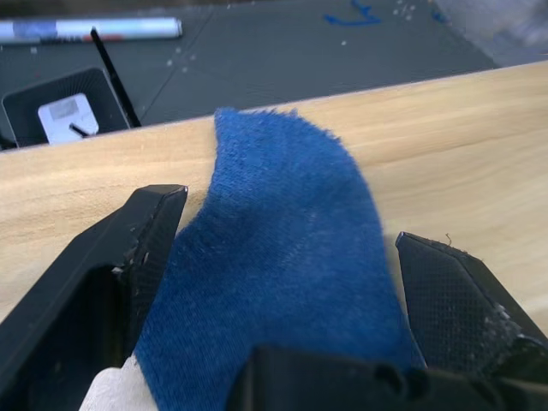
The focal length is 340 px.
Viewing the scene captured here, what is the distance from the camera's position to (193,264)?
0.101 metres

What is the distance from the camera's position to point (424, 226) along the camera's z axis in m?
0.131

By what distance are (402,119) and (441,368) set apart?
0.360ft

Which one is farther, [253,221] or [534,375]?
[253,221]

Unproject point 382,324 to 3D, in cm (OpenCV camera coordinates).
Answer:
(3.3, 3.5, 10.0)

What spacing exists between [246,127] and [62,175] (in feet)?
0.225

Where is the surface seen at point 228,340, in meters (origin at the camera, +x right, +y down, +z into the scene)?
(-0.013, 0.038, 0.094)

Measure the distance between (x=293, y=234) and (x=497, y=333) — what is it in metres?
0.062

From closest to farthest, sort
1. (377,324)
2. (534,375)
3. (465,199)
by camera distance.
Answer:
(534,375), (377,324), (465,199)

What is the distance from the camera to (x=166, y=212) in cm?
7.9

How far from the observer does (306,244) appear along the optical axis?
4.36 inches

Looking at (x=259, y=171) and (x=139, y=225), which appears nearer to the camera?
(x=139, y=225)

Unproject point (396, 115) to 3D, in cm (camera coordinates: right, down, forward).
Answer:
(5.6, -4.1, 15.4)

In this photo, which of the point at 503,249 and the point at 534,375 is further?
the point at 503,249

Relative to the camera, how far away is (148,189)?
84mm

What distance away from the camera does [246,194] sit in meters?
0.111

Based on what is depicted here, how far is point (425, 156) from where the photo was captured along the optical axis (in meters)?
0.146

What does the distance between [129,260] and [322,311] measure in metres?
0.062

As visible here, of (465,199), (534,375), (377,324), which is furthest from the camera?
(465,199)

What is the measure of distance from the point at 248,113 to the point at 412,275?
8.2 centimetres

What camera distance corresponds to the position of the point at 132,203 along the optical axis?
0.077 m

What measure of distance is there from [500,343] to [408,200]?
0.080 metres

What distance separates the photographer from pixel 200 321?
3.74 inches
